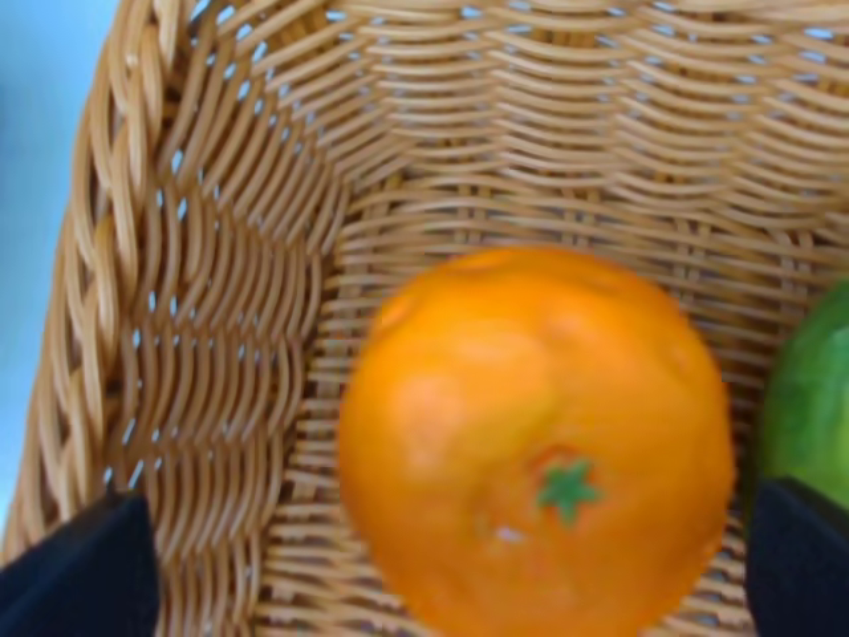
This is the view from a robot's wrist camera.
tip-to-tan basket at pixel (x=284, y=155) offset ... 34mm left, 42mm up and 74mm forward
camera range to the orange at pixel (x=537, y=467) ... 132mm
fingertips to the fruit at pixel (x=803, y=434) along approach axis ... 30mm
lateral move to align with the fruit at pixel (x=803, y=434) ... 66mm right
